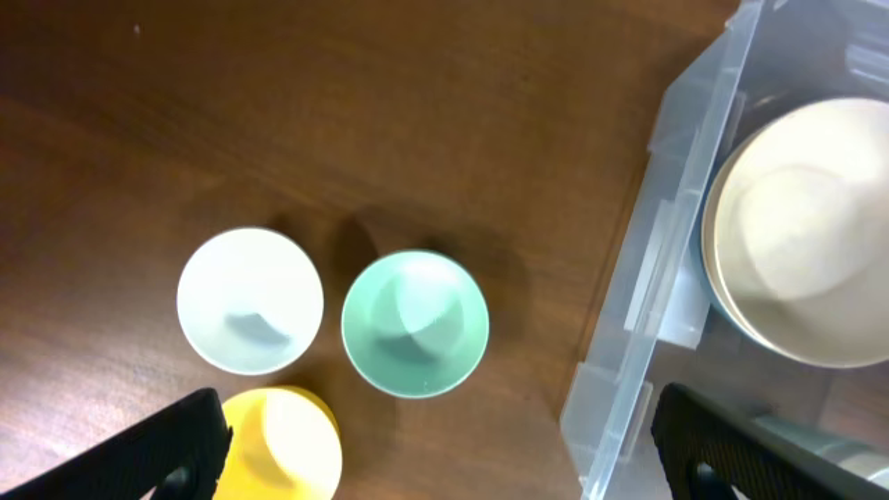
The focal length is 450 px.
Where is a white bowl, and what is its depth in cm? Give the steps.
Pixel: (252, 296)
Endpoints: (250, 228), (250, 374)
Span in pixels = 374 − 228 = 146 px
True span ≈ 12.0 cm
Depth = focal length × true span ÷ span in pixels = 450 × 12.0 ÷ 146 = 37.0 cm
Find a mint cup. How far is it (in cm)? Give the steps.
Pixel: (414, 310)
Endpoints: (342, 324), (488, 324)
Span in pixels = 488 − 342 = 146 px
True span ≈ 12.2 cm
Depth = focal length × true span ÷ span in pixels = 450 × 12.2 ÷ 146 = 37.6 cm
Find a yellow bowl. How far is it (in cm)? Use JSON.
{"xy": [285, 452], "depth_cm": 41.2}
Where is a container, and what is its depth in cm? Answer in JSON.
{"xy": [798, 54], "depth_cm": 34.3}
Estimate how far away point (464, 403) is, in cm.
41.6
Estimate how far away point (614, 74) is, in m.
0.416
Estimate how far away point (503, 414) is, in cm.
41.6
